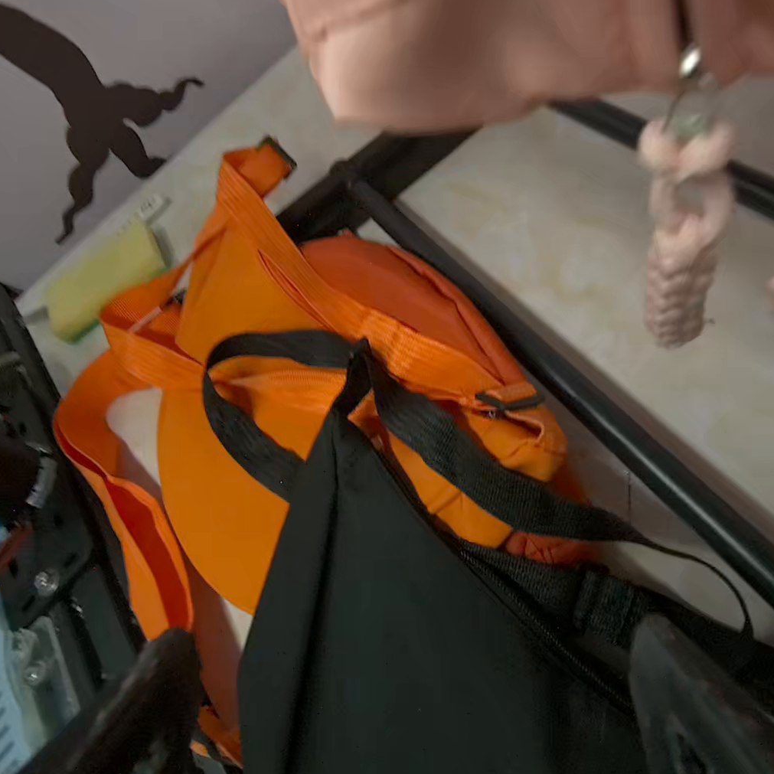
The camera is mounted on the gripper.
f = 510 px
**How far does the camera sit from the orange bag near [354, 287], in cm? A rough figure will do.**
roughly 34 cm

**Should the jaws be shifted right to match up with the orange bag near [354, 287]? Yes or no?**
no

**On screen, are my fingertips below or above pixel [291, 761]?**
above

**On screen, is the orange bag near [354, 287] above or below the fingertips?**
above

